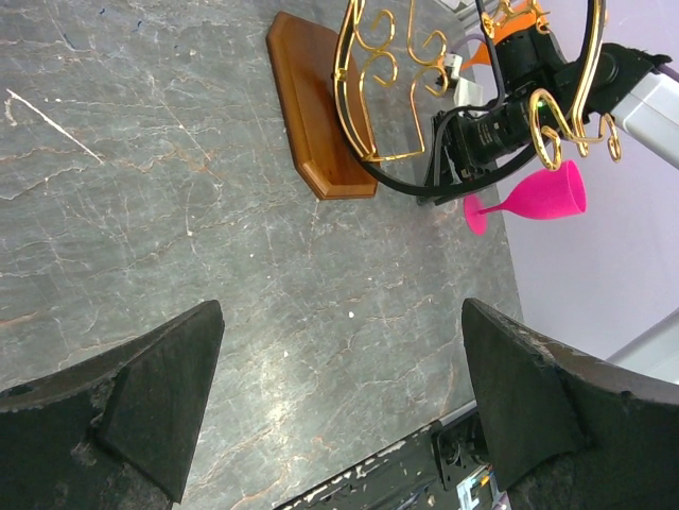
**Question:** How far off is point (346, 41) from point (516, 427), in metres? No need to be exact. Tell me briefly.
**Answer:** 0.45 m or so.

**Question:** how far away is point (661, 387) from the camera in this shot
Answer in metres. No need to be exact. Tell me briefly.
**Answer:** Depth: 0.07 m.

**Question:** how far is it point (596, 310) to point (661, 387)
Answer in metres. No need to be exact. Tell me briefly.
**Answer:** About 0.78 m, straight-line.

